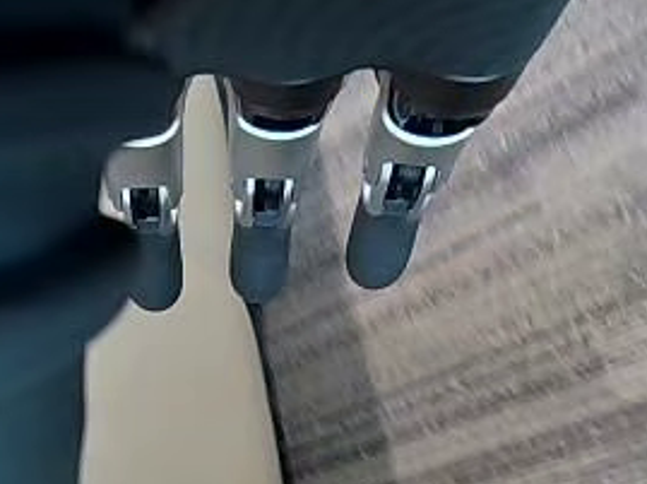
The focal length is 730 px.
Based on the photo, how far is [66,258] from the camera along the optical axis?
0.057 meters

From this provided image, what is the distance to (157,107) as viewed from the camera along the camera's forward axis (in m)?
0.063

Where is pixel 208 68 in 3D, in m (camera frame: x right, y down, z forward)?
(-0.014, -0.020, 0.088)

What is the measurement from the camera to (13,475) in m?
0.056

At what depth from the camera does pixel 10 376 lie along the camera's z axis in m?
0.053

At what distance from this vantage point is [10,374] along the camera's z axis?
5.3 cm

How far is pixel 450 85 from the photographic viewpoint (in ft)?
0.399

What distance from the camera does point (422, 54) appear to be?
0.096 m

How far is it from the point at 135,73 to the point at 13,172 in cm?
1.4

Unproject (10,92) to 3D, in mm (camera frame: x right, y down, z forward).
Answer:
(-21, -10, 49)

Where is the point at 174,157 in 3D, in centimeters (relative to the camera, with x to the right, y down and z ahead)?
(-3.1, -1.7, 15.1)

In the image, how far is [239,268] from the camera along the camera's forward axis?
7.48 inches

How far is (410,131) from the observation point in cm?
13.8
